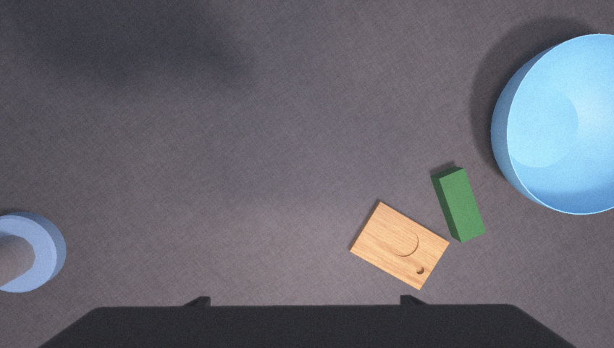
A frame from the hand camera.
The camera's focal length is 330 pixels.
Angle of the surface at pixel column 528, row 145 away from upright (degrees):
90
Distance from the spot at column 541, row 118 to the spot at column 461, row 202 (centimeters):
15.0
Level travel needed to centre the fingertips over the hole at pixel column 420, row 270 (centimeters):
19.5
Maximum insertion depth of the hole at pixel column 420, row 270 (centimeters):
0.8
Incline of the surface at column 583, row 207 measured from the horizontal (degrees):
83
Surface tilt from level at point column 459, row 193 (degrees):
0
